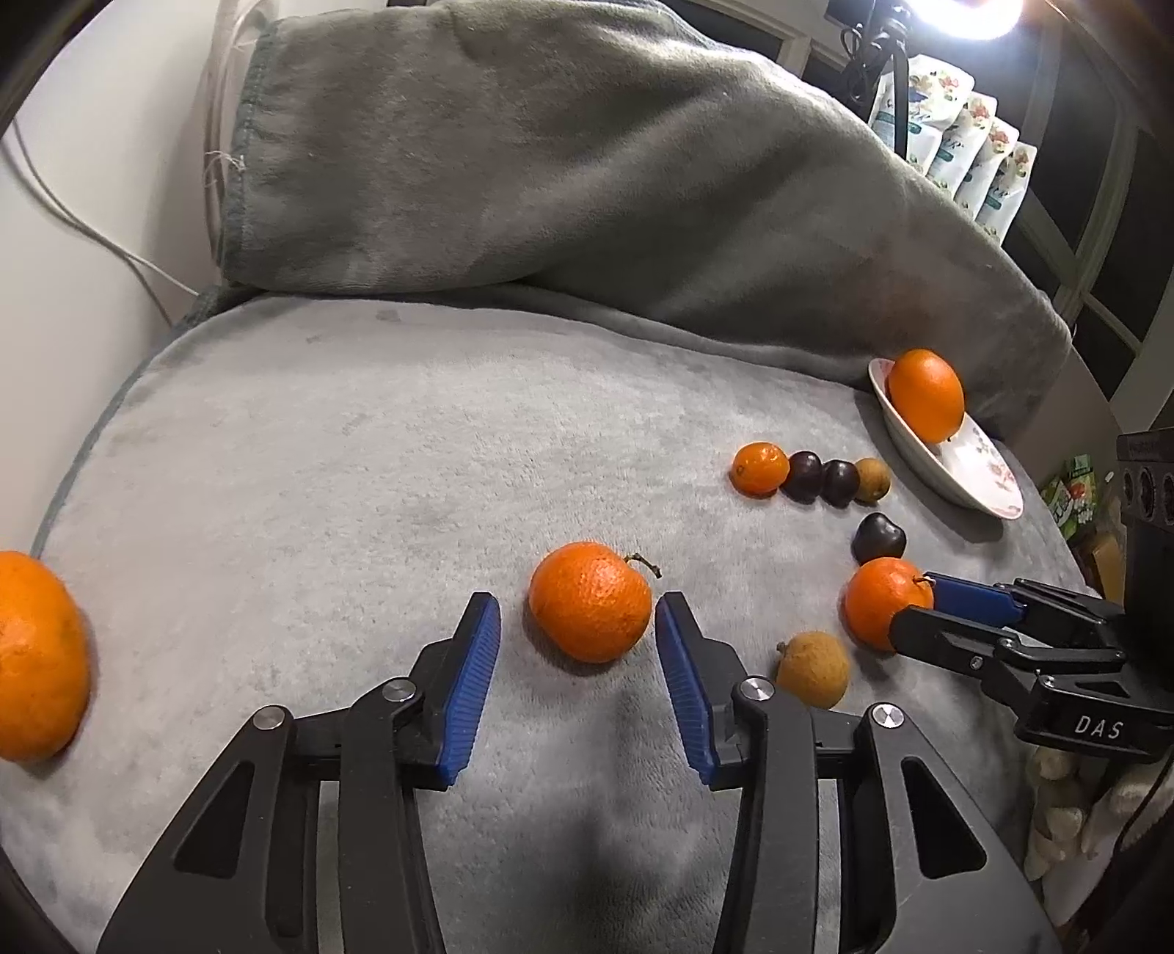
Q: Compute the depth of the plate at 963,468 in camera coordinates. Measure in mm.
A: Around 282 mm.
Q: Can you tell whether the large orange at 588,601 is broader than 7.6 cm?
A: No.
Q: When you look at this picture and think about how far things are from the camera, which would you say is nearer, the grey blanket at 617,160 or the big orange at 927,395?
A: The grey blanket.
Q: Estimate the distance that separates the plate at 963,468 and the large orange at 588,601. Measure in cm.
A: Around 37.0 cm.
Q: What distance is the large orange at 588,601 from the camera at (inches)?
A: Around 4.6 in.
